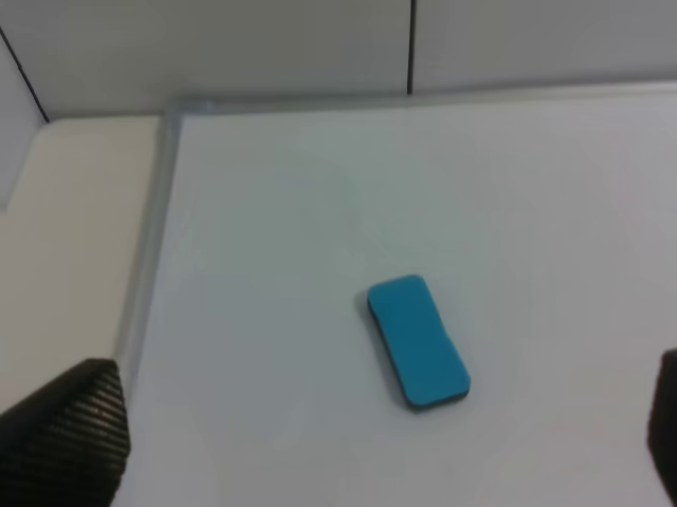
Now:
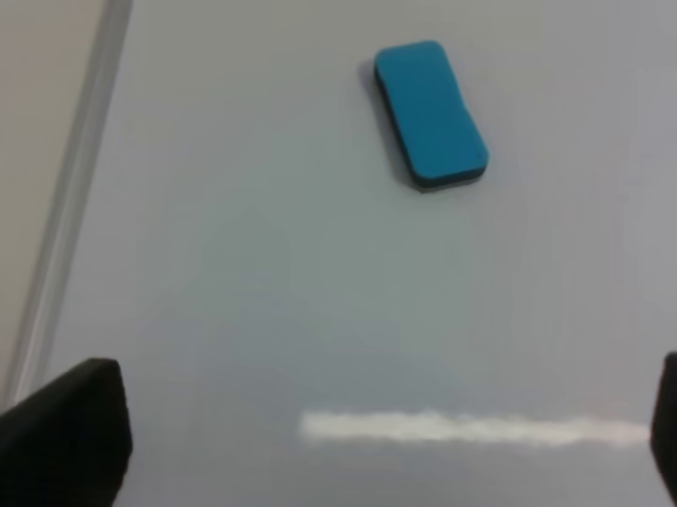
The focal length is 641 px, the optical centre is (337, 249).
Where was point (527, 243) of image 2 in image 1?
[513, 463]
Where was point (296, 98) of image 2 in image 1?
[301, 330]
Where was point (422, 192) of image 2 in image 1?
[416, 413]
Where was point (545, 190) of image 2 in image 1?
[524, 408]
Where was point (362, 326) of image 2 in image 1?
out of view
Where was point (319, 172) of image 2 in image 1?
[324, 401]
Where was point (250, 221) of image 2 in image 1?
[264, 455]
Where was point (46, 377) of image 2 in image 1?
out of view
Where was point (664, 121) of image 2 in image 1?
[624, 335]
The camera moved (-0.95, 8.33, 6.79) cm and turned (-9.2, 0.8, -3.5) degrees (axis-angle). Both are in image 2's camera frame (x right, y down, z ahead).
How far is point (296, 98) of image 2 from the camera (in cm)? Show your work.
In image 1: (301, 330)
Lens distortion: small
Without the rotation = (301, 330) rotated by (9.2, -0.8, 3.5) degrees = (291, 224)
Shift in y = 224 − 98 = 126 px
Pixels from centre = 224 − 249 = -25 px
Depth = (focal length × move down − pixels from centre × move ahead) ÷ shift = (641 × 8.33 − (-25) × 6.79) ÷ 126 = (5339.53 − (-169.75)) ÷ 126 = 5509.28 ÷ 126 = 43.7 cm
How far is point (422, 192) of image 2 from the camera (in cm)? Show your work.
In image 1: (416, 413)
Lens distortion: small
Without the rotation = (416, 413) rotated by (9.2, -0.8, 3.5) degrees = (398, 311)
Shift in y = 311 − 192 = 119 px
Pixels from centre = 311 − 249 = 62 px
Depth = (focal length × move down − pixels from centre × move ahead) ÷ shift = (641 × 8.33 − 62 × 6.79) ÷ 119 = (5339.53 − 420.98) ÷ 119 = 4918.55 ÷ 119 = 41.3 cm
